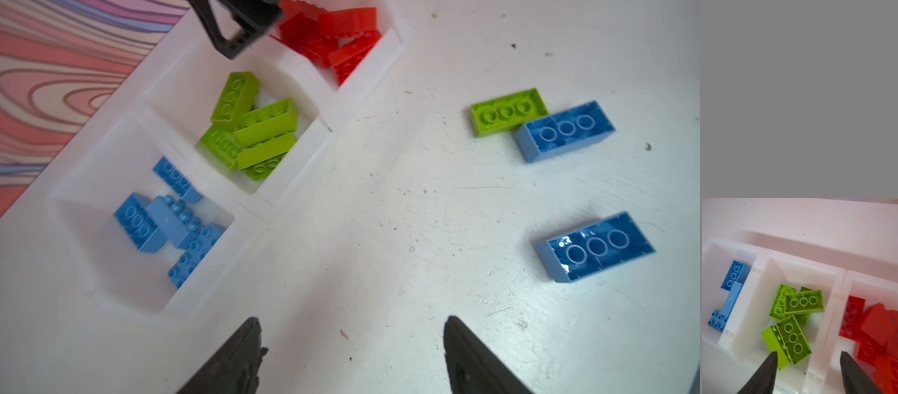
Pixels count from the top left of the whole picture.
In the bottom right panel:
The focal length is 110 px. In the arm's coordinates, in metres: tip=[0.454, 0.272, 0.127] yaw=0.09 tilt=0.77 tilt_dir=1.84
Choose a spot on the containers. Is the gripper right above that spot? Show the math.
Containers: pixel (800, 263)
Spot straight below the gripper: (811, 350)
Error right in the image ≈ -0.013 m
Error up in the image ≈ 0.105 m
Image right, in the arm's axes = (cos(yaw), sin(yaw)) = (cos(0.09), sin(0.09)) = (0.996, 0.090)
Image up, in the arm's axes = (-sin(yaw), cos(yaw)) = (-0.090, 0.996)
Move = error right × image right + error up × image up = -0.013 × (0.996, 0.090) + 0.105 × (-0.090, 0.996) = (-0.022, 0.103) m
Target = tip + move = (0.454, 0.272) + (-0.022, 0.103) = (0.432, 0.375) m
Distance to move = √((-0.022)² + 0.103²) = 0.105 m
Lined up (within 0.02 m)? 0.105 ≥ 0.02, so no
